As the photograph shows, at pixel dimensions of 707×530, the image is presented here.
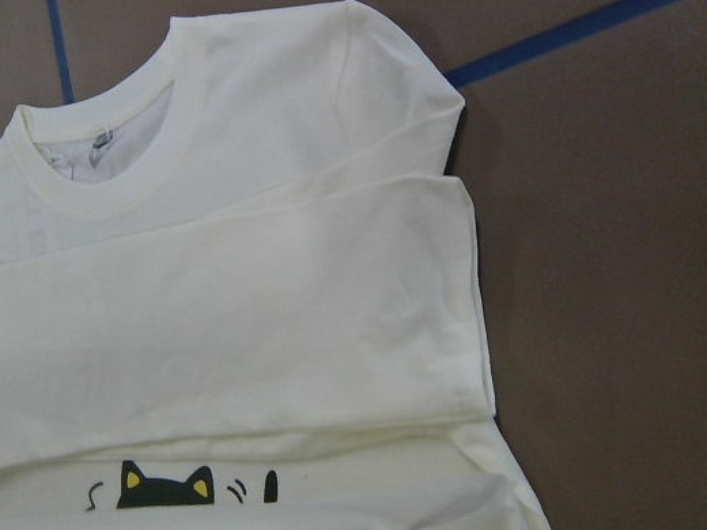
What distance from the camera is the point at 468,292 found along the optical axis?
1.019 ft

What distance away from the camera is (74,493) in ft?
1.457

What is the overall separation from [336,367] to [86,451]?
21.4 centimetres

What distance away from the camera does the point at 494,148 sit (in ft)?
1.005

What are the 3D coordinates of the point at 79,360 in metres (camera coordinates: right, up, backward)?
(-0.193, -0.068, -0.440)

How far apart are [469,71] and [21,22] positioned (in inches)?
14.61

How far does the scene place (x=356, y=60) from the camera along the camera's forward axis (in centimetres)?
33.9

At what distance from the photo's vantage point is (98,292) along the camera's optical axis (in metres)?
0.431

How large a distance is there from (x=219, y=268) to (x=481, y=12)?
206mm

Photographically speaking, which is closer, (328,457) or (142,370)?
(328,457)

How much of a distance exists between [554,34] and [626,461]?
0.195m

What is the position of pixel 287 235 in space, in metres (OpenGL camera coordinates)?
(-0.038, 0.017, -0.360)

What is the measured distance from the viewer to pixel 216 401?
1.249ft

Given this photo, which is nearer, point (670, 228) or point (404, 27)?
point (670, 228)

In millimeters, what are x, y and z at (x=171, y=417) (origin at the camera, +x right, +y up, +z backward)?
(-115, -97, -398)

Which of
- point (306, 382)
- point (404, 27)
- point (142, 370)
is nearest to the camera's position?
point (404, 27)

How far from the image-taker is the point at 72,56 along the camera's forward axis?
0.450m

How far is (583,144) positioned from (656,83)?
3.8 centimetres

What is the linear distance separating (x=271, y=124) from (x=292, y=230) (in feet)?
0.211

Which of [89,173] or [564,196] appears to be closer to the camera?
[564,196]

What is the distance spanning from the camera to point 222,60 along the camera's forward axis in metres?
0.383

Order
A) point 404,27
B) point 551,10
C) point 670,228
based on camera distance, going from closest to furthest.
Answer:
point 670,228
point 551,10
point 404,27

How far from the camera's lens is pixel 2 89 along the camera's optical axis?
489 mm
